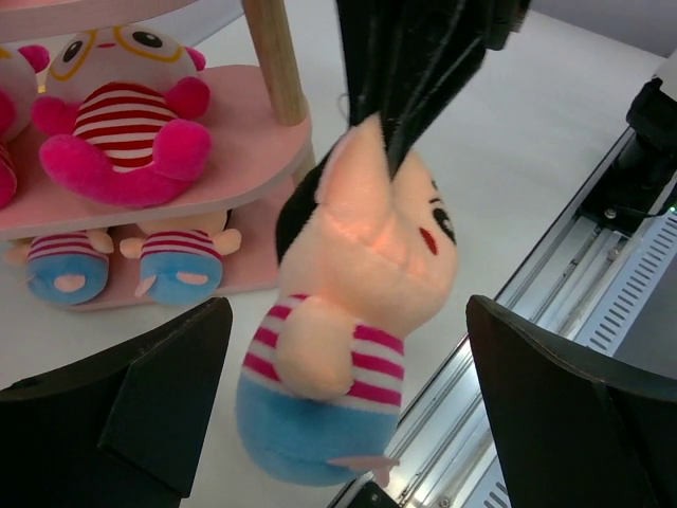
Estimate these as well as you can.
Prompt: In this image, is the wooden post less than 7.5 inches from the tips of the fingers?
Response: nope

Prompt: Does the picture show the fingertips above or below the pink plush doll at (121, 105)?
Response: below

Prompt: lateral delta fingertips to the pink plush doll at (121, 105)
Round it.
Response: left 7 inches

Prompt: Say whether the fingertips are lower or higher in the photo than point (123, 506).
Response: higher

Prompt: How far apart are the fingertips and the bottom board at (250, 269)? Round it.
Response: 15 inches

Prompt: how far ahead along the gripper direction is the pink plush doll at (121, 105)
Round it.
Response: 8 inches

